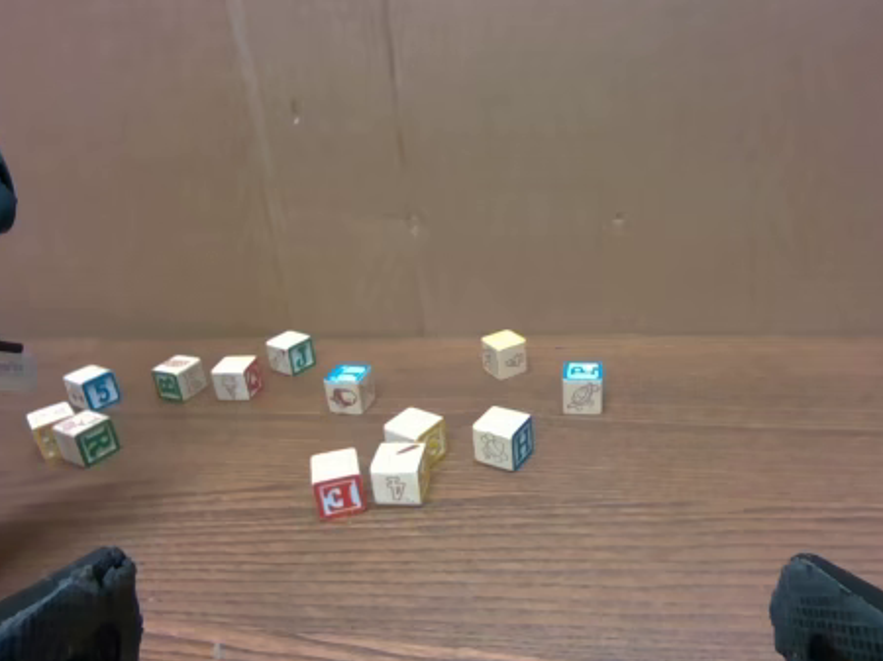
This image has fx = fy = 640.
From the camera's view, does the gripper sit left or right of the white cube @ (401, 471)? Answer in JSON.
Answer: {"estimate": "right"}
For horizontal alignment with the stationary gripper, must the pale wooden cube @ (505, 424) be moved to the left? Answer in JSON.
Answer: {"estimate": true}
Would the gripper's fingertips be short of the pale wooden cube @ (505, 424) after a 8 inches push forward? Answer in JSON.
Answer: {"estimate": true}
